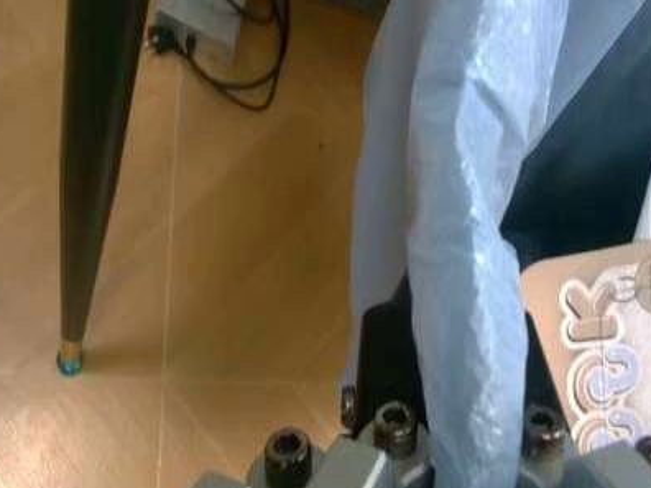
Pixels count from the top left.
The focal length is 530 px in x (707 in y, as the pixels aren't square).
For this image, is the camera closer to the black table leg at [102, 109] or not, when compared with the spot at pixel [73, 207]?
yes
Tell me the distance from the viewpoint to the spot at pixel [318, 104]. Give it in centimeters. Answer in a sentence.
From where the picture was taken, the spot at pixel [318, 104] is about 103.8 cm away.
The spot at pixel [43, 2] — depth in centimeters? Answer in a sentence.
Looking through the camera, the spot at pixel [43, 2] is about 92.2 cm away.
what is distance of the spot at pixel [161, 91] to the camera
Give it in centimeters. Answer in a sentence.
The photo places the spot at pixel [161, 91] at a depth of 94.5 cm.
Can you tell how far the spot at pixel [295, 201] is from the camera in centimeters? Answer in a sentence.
The distance between the lens and the spot at pixel [295, 201] is 96.6 cm.
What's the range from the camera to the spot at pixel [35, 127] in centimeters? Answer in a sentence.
The camera sees the spot at pixel [35, 127] at a depth of 86.0 cm.
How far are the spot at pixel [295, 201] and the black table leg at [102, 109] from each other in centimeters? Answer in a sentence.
The Euclidean distance from the spot at pixel [295, 201] to the black table leg at [102, 109] measures 56.6 cm.
